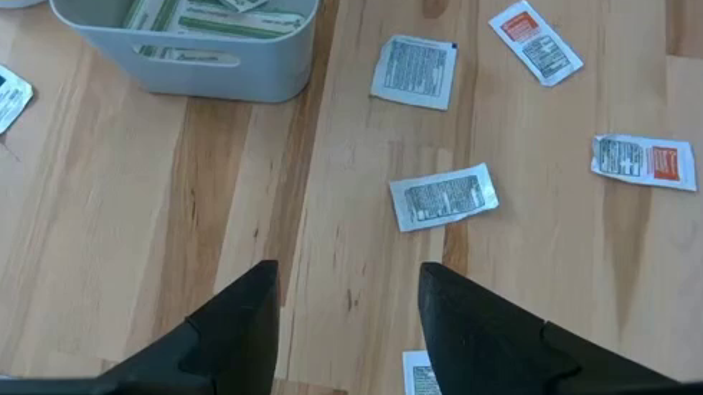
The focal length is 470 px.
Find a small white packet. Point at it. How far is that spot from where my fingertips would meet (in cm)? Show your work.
Where the fingertips would meet: pixel (356, 287), depth ≈ 11.0 cm
Small white packet: pixel (531, 38), depth ≈ 31.0 cm
Forward = object depth - fingertip depth = 31.0 - 11.0 = 20.0 cm
Right of the fingertips ≈ 13.7 cm
Down from the fingertips ≈ -13.2 cm
Straight-line distance = √(forward² + right² + down²) = √(20.0² + 13.7² + (-13.2)²) = 27.6 cm
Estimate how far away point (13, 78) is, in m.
0.316
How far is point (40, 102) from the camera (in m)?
0.312
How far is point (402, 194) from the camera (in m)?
0.287
